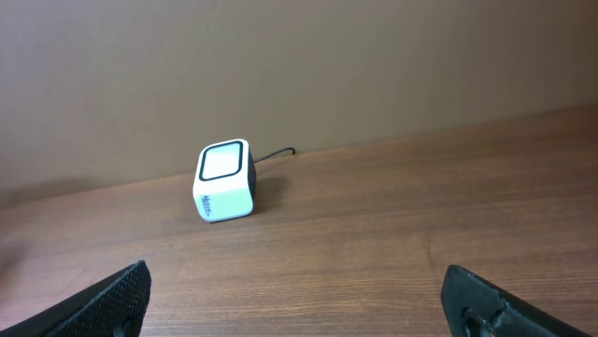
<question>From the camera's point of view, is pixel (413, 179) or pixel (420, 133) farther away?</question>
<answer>Pixel (420, 133).</answer>
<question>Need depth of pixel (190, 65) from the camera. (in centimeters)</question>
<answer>~57.7 centimeters.</answer>
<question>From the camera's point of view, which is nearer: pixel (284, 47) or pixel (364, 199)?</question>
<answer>Pixel (364, 199).</answer>
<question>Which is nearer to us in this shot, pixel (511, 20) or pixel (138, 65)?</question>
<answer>Pixel (511, 20).</answer>
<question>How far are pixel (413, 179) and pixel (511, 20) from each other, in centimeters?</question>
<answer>~30.9 centimeters.</answer>
